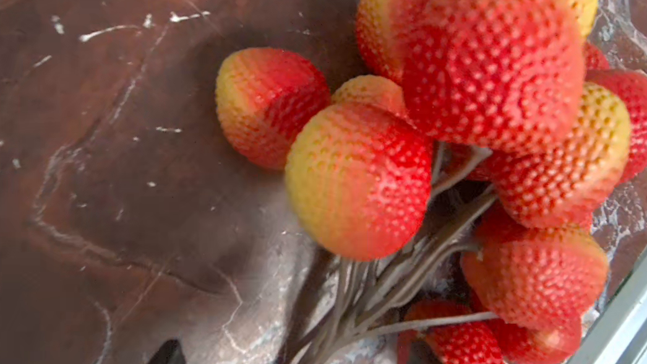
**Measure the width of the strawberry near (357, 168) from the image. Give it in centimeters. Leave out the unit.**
3.6

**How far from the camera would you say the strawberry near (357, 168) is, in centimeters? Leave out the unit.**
9.6

